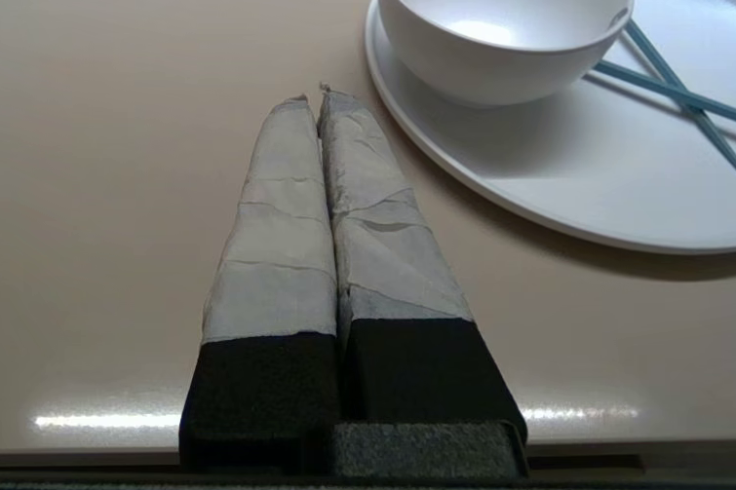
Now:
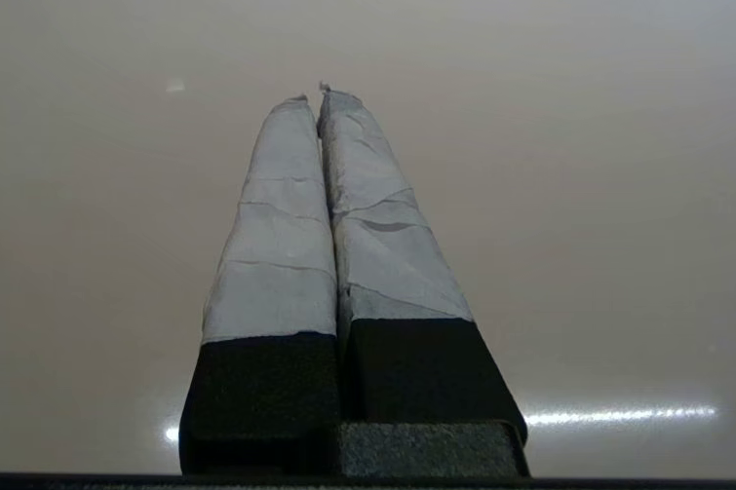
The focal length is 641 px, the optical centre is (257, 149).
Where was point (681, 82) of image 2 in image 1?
[204, 55]
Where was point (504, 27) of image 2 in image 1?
[71, 3]
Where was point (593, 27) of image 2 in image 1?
[157, 3]
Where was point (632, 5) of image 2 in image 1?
out of view
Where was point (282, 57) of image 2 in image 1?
out of view
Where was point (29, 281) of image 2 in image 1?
out of view
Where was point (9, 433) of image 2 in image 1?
out of view
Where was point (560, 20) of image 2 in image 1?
out of view
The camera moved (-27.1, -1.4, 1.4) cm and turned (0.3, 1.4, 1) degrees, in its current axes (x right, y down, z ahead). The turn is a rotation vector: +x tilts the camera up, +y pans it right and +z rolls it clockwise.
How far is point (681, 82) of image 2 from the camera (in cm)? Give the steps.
In image 1: (204, 55)
Lens distortion: small
Without the rotation = (204, 55) rotated by (-0.3, -1.4, -1) degrees = (187, 59)
Parallax in x = 187 - 681 = -494 px
Pixels from centre = 187 - 257 = -70 px
Depth = (focal length * move right - pixels from centre * move ahead) / parallax = (641 * (-27.1) - (-70) * 1.4) / (-494) = (-17371.1 - (-98)) / (-494) = -17273.1 / (-494) = 35.0 cm
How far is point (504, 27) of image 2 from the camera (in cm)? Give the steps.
In image 1: (71, 3)
Lens distortion: small
Without the rotation = (71, 3) rotated by (-0.3, -1.4, -1) degrees = (52, 9)
Parallax in x = 52 - 504 = -452 px
Pixels from centre = 52 - 257 = -205 px
Depth = (focal length * move right - pixels from centre * move ahead) / parallax = (641 * (-27.1) - (-205) * 1.4) / (-452) = (-17371.1 - (-287)) / (-452) = -17084.1 / (-452) = 37.8 cm
